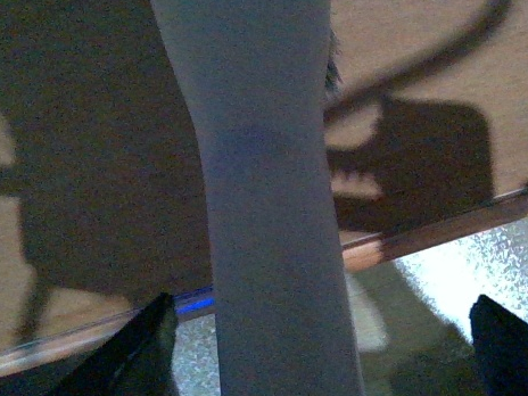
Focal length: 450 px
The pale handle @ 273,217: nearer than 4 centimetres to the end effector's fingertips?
Yes.
